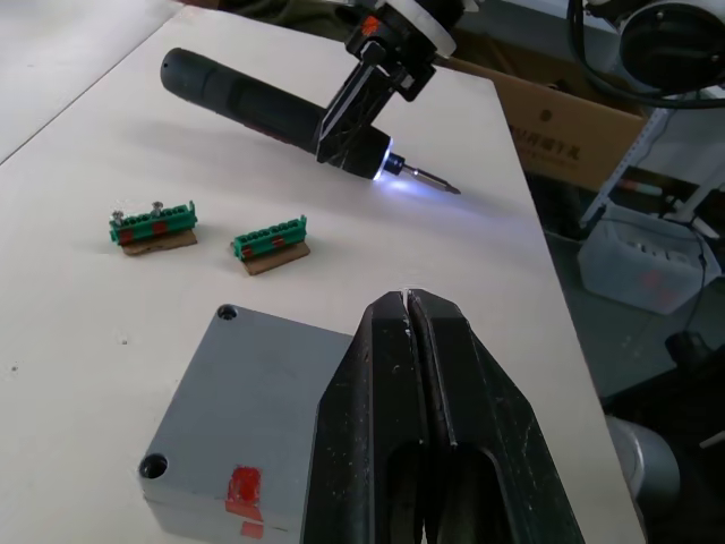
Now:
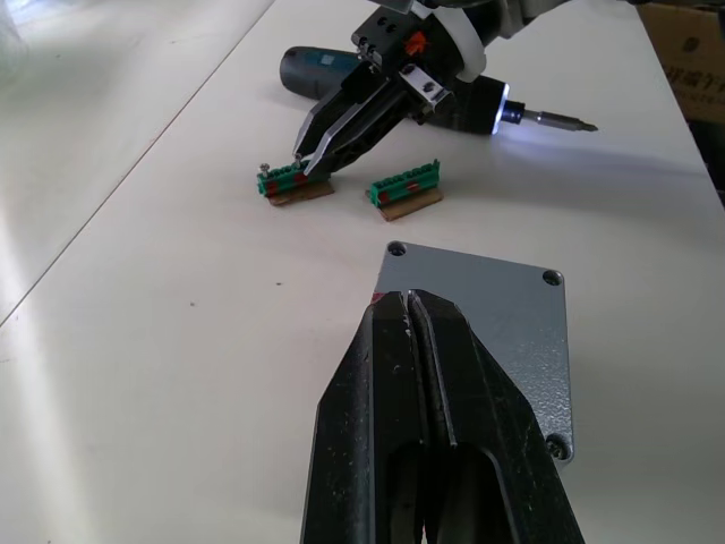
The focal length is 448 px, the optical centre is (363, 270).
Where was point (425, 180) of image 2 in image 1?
[291, 235]
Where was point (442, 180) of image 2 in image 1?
[309, 236]
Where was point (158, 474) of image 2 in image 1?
out of view
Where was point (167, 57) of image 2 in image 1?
[17, 80]
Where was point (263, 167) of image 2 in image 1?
[116, 214]
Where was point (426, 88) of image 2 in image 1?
moved
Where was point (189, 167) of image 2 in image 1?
[31, 207]
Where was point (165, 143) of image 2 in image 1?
[4, 178]
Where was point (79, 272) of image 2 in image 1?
out of view
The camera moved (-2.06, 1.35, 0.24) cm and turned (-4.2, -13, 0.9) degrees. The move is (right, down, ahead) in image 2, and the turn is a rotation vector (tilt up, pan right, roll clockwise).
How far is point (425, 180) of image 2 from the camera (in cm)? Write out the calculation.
Same point in image 1: (291, 235)
Lens distortion: small
With the camera's turn undone = (291, 235) rotated by (4.2, 13, -0.9) degrees = (392, 202)
Shift in x = 392 - 425 = -33 px
Pixels from centre = 392 - 363 = 29 px
Depth = (focal length * move right - pixels from centre * move ahead) / shift = (448 * (-2.06) - 29 * 0.24) / (-33) = (-922.88 - 6.96) / (-33) = -929.84 / (-33) = 28.2 cm
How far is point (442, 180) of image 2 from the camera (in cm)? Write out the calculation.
Same point in image 1: (309, 236)
Lens distortion: small
With the camera's turn undone = (309, 236) rotated by (4.2, 13, -0.9) degrees = (410, 203)
Shift in x = 410 - 442 = -32 px
Pixels from centre = 410 - 363 = 47 px
Depth = (focal length * move right - pixels from centre * move ahead) / shift = (448 * (-2.06) - 47 * 0.24) / (-32) = (-922.88 - 11.28) / (-32) = -934.16 / (-32) = 29.2 cm
